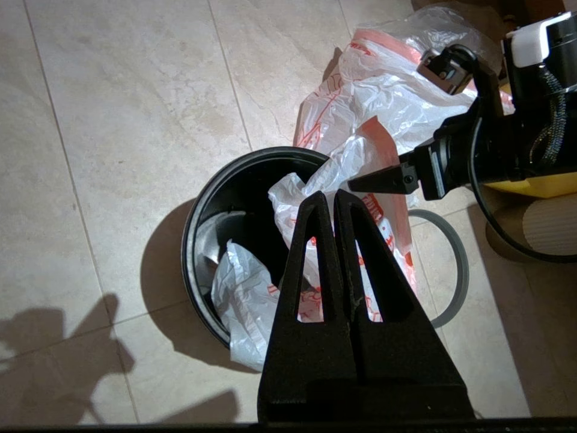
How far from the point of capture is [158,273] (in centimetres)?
65.9

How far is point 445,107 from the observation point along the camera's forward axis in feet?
2.166

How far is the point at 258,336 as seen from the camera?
396 mm

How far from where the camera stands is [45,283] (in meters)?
0.600

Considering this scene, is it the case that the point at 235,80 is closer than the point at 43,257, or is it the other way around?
the point at 43,257

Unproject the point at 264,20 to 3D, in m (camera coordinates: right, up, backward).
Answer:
(-0.051, 0.408, -0.820)

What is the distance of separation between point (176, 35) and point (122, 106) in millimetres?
182

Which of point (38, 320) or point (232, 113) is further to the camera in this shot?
point (232, 113)

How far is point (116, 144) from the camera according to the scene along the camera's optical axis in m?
0.669

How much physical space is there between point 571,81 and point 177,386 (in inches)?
25.65

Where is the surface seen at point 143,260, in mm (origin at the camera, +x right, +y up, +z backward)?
(-241, -72, -654)

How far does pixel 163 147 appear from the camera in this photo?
0.696m

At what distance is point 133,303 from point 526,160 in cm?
58.2

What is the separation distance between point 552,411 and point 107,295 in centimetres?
98.6

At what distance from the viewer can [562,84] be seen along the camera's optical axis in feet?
0.899

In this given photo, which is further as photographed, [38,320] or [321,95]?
[321,95]

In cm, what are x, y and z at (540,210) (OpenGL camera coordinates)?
(50.7, 1.3, -77.9)

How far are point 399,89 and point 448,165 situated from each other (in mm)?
363

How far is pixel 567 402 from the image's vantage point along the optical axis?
0.897 m

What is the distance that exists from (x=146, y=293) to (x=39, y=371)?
183 millimetres

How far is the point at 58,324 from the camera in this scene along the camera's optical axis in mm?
599
